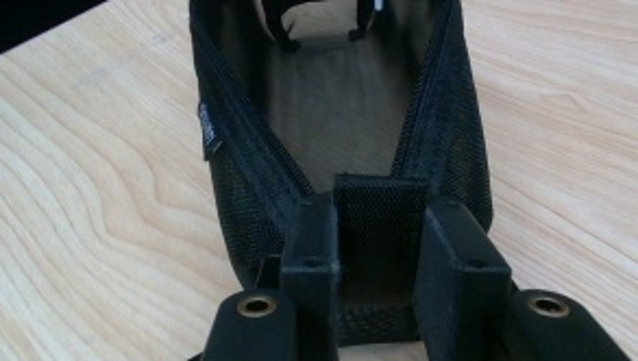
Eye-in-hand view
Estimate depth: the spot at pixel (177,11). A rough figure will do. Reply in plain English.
The image puts the spot at pixel (177,11) at a depth of 13 in.
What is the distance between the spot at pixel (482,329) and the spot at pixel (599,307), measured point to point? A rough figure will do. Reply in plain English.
distance from the spot at pixel (482,329) to the spot at pixel (599,307) is roughly 4 in
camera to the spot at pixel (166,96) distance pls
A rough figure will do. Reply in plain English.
Measured from the camera, the spot at pixel (166,96) is 11 in away.
